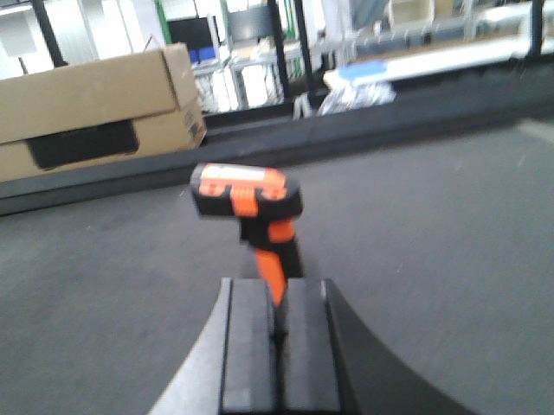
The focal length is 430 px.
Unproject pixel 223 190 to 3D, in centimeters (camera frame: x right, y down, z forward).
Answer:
(-4.8, -0.4, 39.1)

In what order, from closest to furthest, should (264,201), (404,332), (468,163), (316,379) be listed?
(316,379), (264,201), (404,332), (468,163)

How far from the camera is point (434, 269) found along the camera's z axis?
0.503 m

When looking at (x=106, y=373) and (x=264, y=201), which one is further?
(x=106, y=373)

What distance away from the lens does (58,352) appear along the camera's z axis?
50.4 cm

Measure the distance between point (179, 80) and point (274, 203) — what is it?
0.724m

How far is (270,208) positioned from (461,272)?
249mm

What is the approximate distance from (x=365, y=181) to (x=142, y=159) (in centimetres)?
50.8

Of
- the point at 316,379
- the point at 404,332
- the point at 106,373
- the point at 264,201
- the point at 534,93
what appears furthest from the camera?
the point at 534,93

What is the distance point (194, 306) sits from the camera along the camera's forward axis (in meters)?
0.536

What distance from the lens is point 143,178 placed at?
0.994 meters

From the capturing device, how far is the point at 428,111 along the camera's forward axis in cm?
91.6

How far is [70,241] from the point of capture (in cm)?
80.1

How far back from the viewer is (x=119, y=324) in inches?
20.95

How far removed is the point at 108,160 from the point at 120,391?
685 millimetres

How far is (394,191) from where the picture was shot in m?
0.725

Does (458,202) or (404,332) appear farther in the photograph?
(458,202)

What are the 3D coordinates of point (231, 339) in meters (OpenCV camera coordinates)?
(-0.010, 0.031, 0.091)

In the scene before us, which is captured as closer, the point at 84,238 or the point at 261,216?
the point at 261,216

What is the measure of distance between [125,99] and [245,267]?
0.559 m

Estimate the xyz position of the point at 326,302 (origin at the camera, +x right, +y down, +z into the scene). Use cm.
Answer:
(1.2, 2.6, 10.4)

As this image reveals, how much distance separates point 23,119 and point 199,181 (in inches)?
29.99

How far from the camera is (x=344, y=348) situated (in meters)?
0.087
